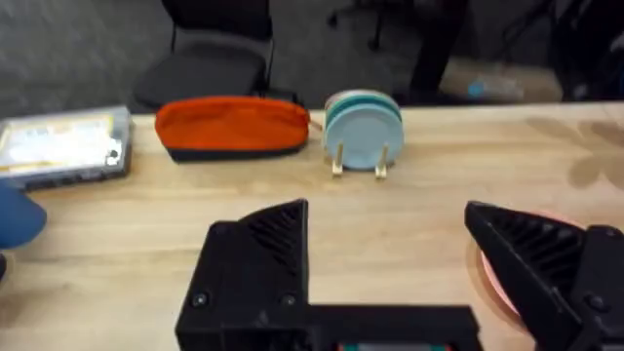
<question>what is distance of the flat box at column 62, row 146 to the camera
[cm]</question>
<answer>55.0cm</answer>
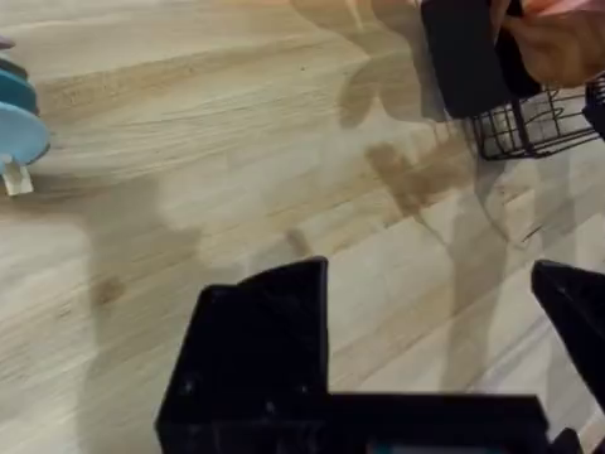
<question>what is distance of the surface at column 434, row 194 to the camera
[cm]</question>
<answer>55.7cm</answer>
